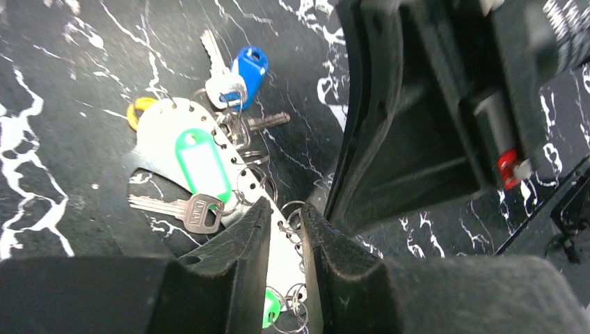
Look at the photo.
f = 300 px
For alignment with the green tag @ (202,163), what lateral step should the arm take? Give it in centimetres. With respect to the gripper tips, the lateral displacement of the green tag @ (202,163) is 4.8 centimetres to the left.
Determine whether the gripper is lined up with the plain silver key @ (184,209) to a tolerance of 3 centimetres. No.
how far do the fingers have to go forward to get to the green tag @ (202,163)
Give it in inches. Along the tool axis, the green tag @ (202,163) sits beyond the tool tip by 1.2 inches.
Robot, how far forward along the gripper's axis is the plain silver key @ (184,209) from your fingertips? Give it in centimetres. The approach depth from the fingertips to the plain silver key @ (184,209) is about 1.1 centimetres.
